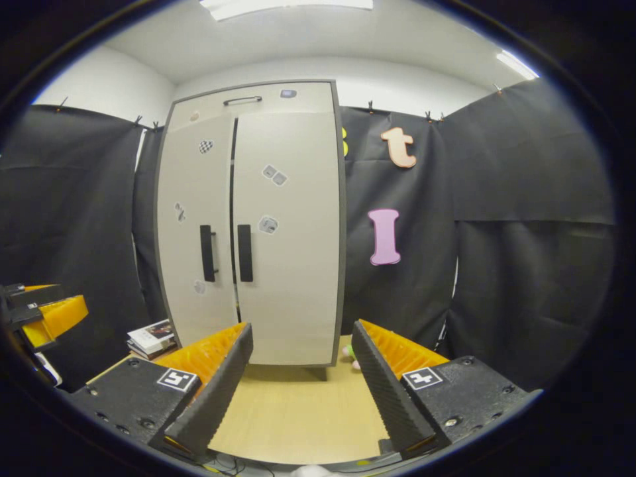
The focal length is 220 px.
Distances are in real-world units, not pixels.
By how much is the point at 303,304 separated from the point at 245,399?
402 millimetres

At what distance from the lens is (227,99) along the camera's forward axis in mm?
450

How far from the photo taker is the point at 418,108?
38.66 inches

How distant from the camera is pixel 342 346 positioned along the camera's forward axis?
0.82m

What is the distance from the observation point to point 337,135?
1.546 feet

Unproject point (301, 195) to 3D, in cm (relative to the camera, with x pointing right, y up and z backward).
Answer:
(-3.5, 11.1, -46.6)

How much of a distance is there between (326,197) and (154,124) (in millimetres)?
1388

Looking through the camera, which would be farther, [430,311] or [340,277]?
[430,311]

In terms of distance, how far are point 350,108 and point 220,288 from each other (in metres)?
1.20

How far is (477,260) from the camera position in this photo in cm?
84.8

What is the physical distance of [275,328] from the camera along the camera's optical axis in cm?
48.4

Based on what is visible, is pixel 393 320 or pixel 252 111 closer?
pixel 252 111

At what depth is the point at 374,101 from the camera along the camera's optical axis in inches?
39.04

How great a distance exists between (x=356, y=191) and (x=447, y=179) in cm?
55.3

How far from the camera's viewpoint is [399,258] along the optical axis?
1045 mm

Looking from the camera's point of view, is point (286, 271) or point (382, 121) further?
point (382, 121)

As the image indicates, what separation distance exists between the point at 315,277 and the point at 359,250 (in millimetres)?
605

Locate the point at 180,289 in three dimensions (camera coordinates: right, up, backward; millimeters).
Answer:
(-367, -155, -468)

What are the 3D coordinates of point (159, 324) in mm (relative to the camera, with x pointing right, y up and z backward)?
(-660, -416, -634)

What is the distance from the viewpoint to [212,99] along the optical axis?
44.6 centimetres

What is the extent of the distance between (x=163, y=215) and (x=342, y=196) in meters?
0.47
